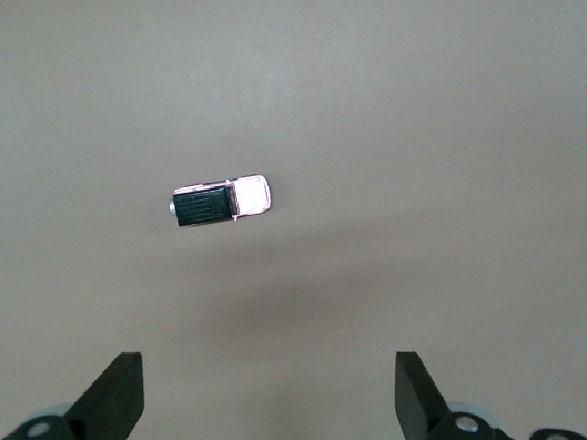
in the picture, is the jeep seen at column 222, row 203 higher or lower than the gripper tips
higher

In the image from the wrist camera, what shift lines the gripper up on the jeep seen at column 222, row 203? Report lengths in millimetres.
left: 87 / up: 21

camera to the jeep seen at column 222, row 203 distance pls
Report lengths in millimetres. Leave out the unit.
554

